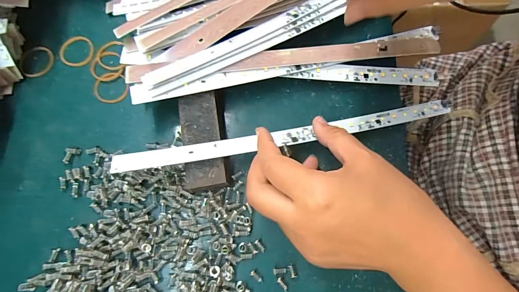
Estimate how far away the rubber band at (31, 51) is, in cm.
29.0
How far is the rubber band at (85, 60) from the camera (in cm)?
29.4
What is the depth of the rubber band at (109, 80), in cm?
28.0
